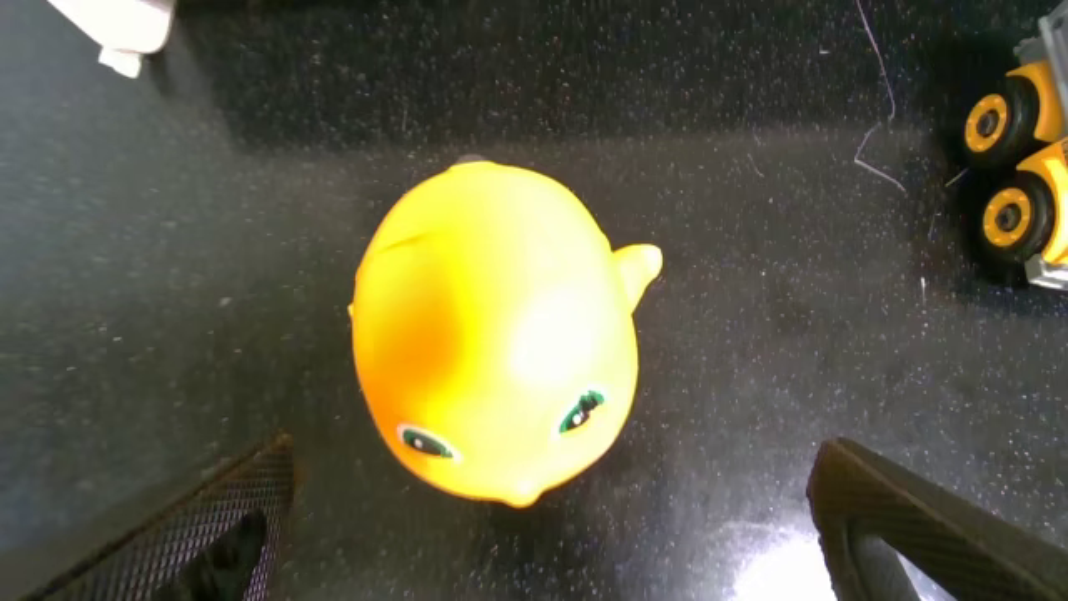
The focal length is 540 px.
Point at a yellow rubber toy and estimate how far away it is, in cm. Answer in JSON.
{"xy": [499, 361], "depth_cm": 8.9}
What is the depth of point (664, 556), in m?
0.20
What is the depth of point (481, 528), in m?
0.21
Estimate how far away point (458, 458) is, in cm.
9.6
